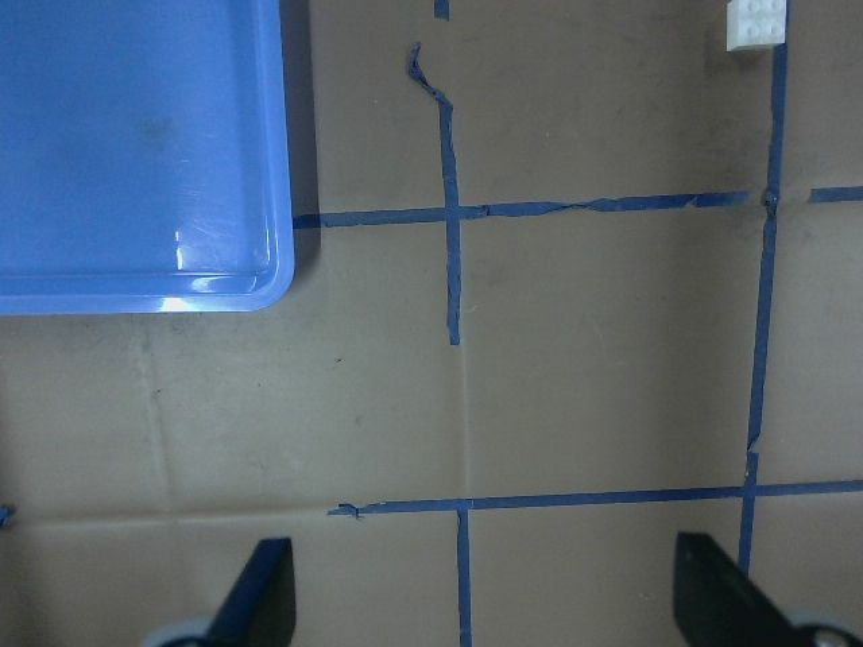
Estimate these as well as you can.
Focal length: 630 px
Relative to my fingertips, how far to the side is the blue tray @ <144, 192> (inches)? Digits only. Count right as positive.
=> -9.0
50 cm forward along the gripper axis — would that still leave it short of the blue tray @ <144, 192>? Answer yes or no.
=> No
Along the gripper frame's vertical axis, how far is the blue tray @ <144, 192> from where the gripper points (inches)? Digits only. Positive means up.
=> 4.8
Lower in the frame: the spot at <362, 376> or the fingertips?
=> The fingertips
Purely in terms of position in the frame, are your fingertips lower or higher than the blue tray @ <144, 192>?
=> Lower
